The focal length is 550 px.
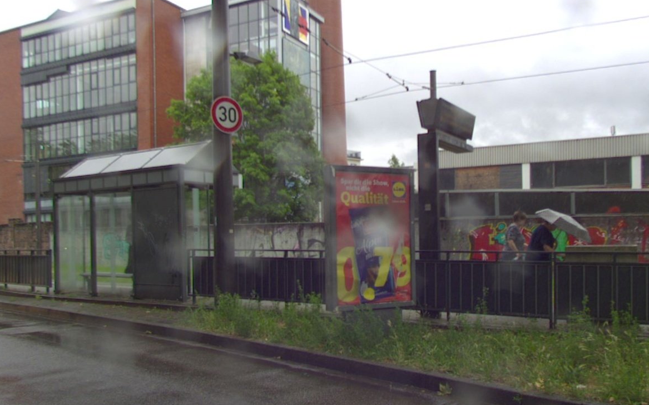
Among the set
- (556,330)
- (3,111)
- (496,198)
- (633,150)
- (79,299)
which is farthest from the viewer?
(3,111)

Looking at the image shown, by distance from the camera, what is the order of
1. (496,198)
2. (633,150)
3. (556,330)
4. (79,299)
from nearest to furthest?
1. (556,330)
2. (79,299)
3. (496,198)
4. (633,150)

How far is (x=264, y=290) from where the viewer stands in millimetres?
9467

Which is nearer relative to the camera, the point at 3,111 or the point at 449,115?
the point at 449,115

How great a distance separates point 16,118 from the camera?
149ft

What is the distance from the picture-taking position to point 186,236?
35.5ft

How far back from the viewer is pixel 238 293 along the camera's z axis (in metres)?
9.70

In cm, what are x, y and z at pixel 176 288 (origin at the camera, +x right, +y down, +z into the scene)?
(-281, 159, 1059)

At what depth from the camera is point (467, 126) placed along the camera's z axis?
902cm

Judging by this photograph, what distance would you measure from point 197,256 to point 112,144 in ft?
109

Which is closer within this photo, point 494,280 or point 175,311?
point 494,280

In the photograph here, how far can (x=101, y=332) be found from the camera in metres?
9.84

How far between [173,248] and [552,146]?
1709 cm

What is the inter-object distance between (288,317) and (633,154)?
17.7m

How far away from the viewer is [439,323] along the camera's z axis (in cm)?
766

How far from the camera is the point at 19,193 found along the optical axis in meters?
44.8

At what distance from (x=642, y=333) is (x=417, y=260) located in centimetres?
296

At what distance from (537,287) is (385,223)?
2.14 m

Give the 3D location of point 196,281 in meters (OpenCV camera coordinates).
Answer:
(-2.35, 1.43, 10.27)

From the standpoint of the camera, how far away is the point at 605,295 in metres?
6.69

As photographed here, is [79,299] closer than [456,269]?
No

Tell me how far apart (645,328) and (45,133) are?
164ft

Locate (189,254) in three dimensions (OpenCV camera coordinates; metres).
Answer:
(-2.51, 0.96, 10.48)
